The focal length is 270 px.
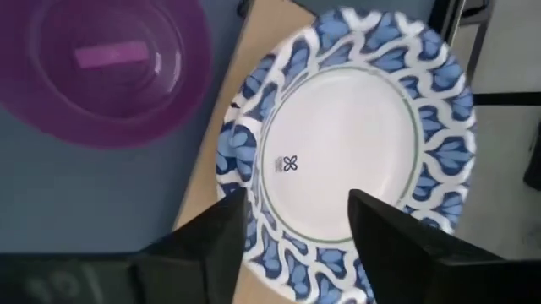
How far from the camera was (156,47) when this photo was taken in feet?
0.624

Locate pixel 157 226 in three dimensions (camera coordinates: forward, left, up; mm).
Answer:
(206, 86, -55)

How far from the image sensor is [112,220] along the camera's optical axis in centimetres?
19.2

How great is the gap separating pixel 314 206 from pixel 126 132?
136mm

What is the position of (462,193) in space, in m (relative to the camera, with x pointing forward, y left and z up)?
(0.195, -0.136, -0.028)

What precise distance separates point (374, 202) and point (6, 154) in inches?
8.18

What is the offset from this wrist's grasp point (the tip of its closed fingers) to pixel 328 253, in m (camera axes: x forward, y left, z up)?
(0.069, -0.026, -0.046)

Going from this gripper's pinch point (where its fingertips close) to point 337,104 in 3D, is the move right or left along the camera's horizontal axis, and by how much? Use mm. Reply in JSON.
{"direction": "right", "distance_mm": 34}

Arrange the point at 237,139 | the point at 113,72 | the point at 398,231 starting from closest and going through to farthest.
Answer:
1. the point at 398,231
2. the point at 237,139
3. the point at 113,72

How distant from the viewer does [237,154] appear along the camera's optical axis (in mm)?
131

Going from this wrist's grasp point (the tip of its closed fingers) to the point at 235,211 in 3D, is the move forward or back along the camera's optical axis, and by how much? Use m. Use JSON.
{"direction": "back", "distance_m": 0.026}

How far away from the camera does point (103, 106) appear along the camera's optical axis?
17.9 centimetres

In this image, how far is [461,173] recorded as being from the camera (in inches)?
7.65

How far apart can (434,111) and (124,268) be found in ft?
0.711

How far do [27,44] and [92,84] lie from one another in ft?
0.121

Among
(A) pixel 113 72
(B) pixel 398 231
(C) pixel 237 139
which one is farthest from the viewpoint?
(A) pixel 113 72

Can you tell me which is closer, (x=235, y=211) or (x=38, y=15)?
(x=235, y=211)

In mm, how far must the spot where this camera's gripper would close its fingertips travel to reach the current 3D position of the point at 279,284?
62

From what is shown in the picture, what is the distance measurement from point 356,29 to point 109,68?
0.510 feet

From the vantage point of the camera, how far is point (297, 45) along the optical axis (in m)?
0.129

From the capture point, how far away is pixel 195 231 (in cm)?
7.0

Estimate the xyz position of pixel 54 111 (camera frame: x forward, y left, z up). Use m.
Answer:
(0.166, 0.132, 0.026)

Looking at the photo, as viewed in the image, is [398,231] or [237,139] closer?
[398,231]

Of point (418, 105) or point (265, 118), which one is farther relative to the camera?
point (418, 105)

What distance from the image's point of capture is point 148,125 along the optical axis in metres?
0.186

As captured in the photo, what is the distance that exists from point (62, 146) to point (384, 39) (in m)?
0.209

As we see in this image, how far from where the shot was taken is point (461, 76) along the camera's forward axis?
180mm
